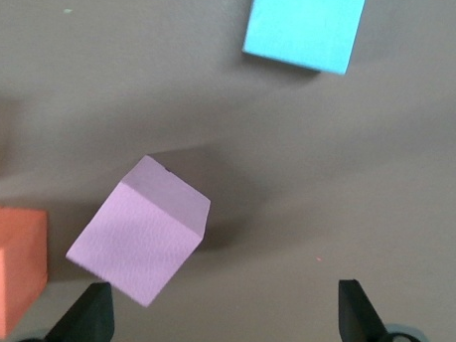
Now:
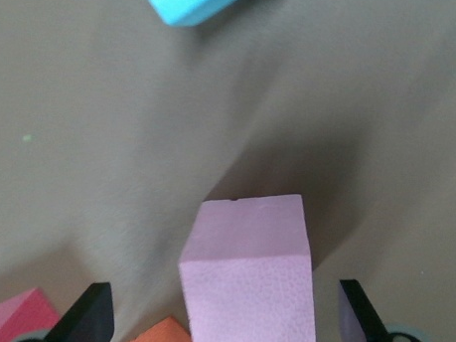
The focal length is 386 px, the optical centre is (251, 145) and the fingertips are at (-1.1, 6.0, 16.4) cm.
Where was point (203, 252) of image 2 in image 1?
[137, 186]
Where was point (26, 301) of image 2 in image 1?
out of view
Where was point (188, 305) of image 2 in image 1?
[98, 212]
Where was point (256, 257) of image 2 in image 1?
[170, 216]
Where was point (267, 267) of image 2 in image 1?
[171, 227]
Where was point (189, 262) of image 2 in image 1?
[126, 185]
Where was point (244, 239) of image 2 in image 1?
[166, 199]
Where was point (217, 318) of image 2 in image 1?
[109, 235]
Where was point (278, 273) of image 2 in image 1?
[174, 235]
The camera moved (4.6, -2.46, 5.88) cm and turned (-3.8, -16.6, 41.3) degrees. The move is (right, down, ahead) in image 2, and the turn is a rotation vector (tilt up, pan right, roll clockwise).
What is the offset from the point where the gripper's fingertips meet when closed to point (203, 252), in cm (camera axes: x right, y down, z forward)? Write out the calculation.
Match in image 1: (137, 186)
Lens distortion: small
Corrected for the turn = (137, 186) rotated by (3.8, 16.6, -41.3) degrees = (287, 186)
Disparity in x = 287 − 203 = 84 px
Pixels from centre = 287 − 251 = 36 px
Depth = (focal length × move right − pixels from centre × move ahead) / disparity = (386 × 4.6 − 36 × 5.88) / 84 = (1775.6 − 211.68) / 84 = 1563.92 / 84 = 18.6 cm
Right of the camera = (x − centre x) × depth / focal length = (203 − 251) × 18.6 / 386 = -2.3 cm
Down from the camera = (y − centre y) × depth / focal length = (252 − 145) × 18.6 / 386 = 5.2 cm
Offset = (right, down, depth) − fingertips = (-2.3, 5.2, 18.6) − (-1.1, 6.0, 16.4) = (-1.2, -0.8, 2.2) cm
Between the fingers? no
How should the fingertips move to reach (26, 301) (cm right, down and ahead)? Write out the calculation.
Match in image 1: out of view, so can't triangulate
Estimated depth ≈ 24.3 cm
Right of the camera ≈ -14.4 cm
Down from the camera ≈ 10.0 cm
Offset = (right, down, depth) − fingertips = (-14.4, 10.0, 24.3) − (-1.1, 6.0, 16.4) = (-13.3, 4.0, 7.9) cm
Between the fingers? no
